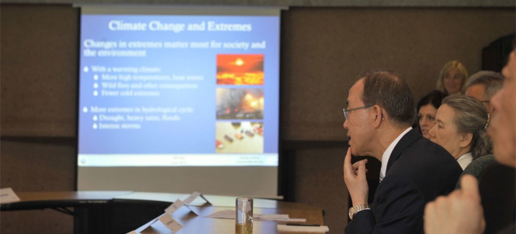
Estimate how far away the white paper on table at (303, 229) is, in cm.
269.5
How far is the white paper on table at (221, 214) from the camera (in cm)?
310.7
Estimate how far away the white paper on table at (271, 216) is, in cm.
309.2
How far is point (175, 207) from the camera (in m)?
3.02
